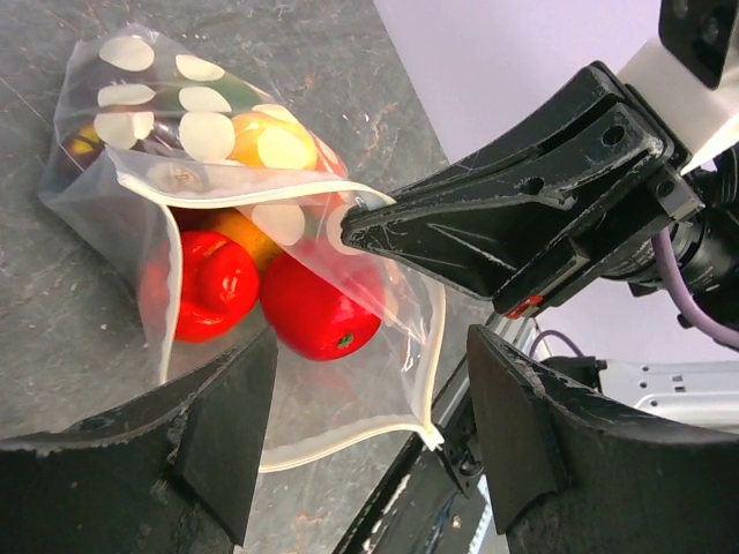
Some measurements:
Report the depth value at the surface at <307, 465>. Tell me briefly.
Roughly 33.4 cm from the viewpoint.
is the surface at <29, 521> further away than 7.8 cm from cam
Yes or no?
No.
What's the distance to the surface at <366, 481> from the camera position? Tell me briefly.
Somewhere near 37.6 cm.
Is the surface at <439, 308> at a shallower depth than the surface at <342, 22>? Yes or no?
Yes.
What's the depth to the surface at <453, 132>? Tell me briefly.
The camera is 72.6 cm from the surface at <453, 132>.
